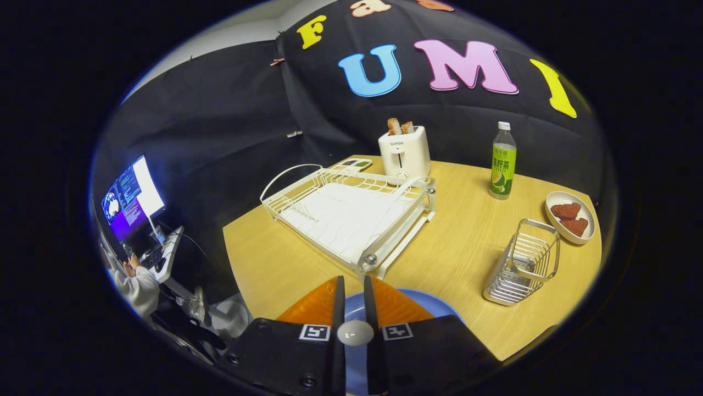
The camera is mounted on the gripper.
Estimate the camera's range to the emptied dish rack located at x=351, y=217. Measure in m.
approximately 0.430 m
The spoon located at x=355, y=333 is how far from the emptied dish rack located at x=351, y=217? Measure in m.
approximately 0.369 m
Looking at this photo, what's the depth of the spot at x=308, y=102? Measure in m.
approximately 0.873 m
